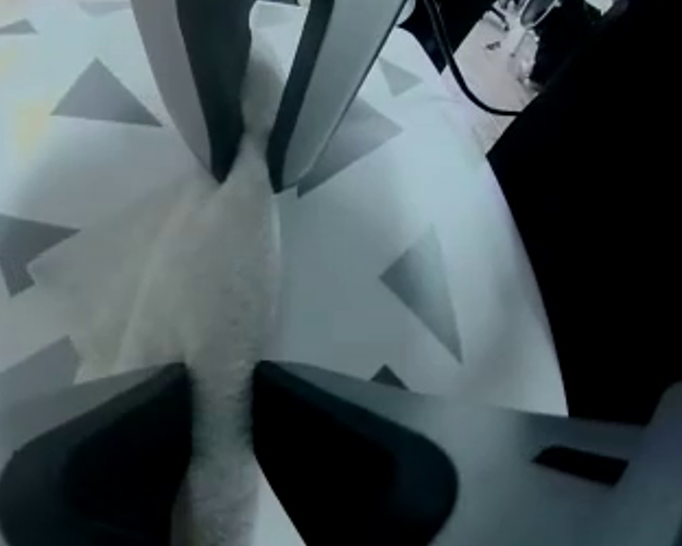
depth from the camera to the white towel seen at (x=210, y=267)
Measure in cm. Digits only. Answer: 11.2
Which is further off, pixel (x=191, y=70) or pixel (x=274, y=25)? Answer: pixel (x=274, y=25)
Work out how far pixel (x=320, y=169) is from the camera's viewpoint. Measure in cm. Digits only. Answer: 19.7
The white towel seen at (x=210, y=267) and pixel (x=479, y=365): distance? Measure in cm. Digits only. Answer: 14.1
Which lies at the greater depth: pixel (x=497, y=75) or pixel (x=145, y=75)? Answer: pixel (x=497, y=75)
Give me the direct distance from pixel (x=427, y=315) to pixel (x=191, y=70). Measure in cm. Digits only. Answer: 15.5
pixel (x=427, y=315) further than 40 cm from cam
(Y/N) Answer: N
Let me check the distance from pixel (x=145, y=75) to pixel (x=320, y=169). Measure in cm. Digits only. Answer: 15.5
